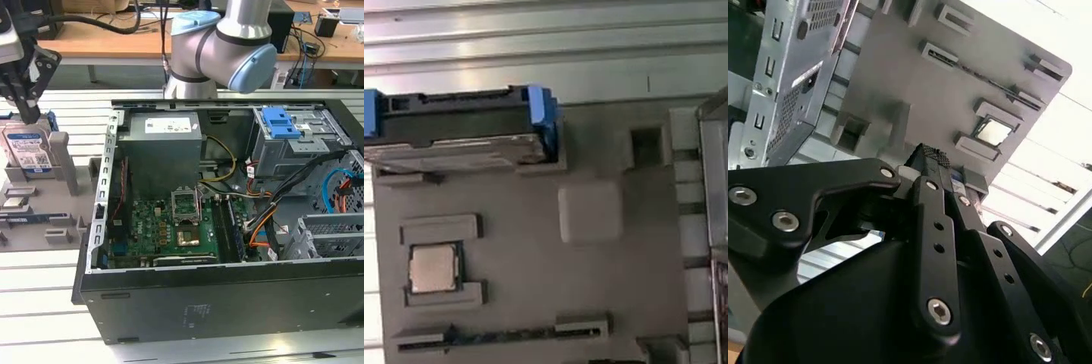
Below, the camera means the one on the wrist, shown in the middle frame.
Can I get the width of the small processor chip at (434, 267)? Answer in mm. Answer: 34 mm
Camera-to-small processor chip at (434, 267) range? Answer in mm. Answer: 357 mm
